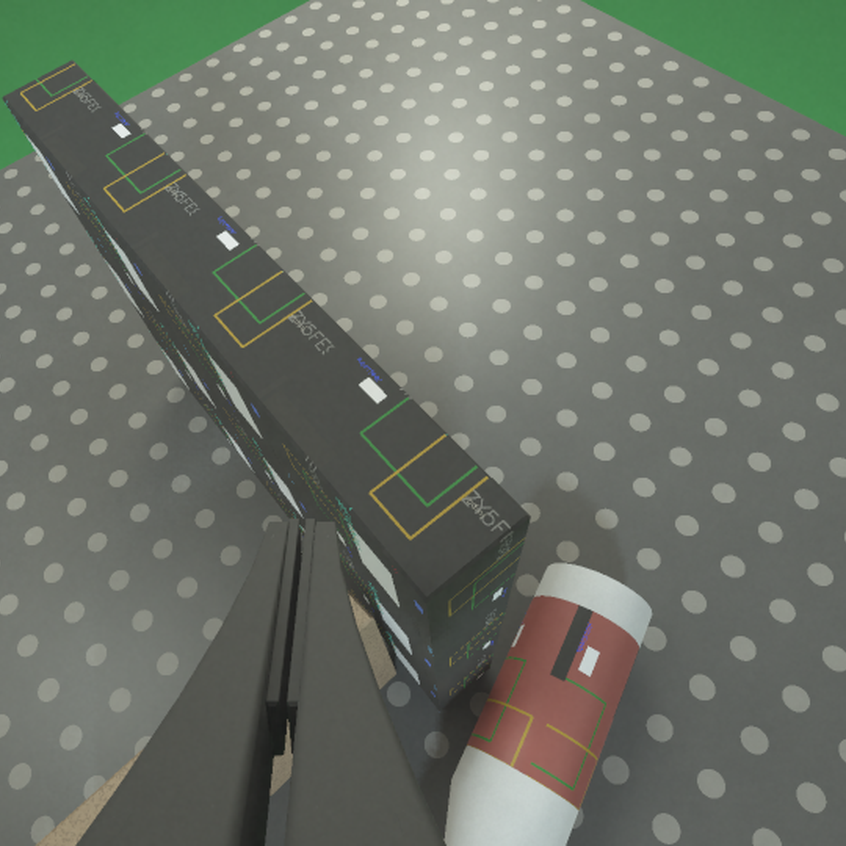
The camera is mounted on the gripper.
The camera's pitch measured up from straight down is 29°.
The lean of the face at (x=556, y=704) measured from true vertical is 89°.
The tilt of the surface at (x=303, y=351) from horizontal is 0°.
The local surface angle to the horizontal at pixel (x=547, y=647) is 27°.
